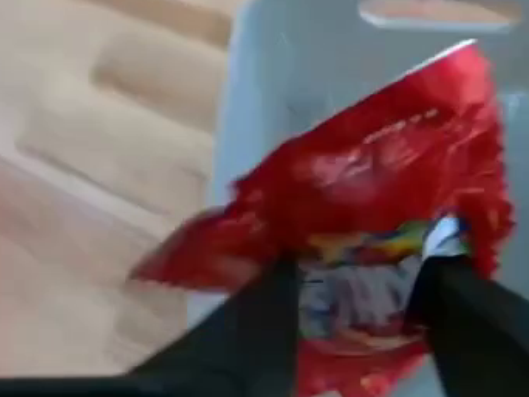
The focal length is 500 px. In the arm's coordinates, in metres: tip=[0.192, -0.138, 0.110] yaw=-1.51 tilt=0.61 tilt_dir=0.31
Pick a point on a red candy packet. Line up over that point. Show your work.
Red candy packet: at (350, 218)
Where the gripper would land: (369, 271)
Error right in the image ≈ -0.002 m
Error up in the image ≈ 0.008 m
Image right, in the arm's axes = (cos(yaw), sin(yaw)) = (cos(-1.51), sin(-1.51)) = (0.061, -0.998)
Image up, in the arm's axes = (-sin(yaw), cos(yaw)) = (0.998, 0.061)
Move = error right · image right + error up · image up = -0.002 · (0.061, -0.998) + 0.008 · (0.998, 0.061) = (0.008, 0.002) m
Target = tip + move = (0.192, -0.138) + (0.008, 0.002) = (0.200, -0.136) m
Distance to move = √(0.008² + 0.002²) = 0.008 m
Lined up before moving (within 0.02 m)? 0.008 < 0.02, so yes
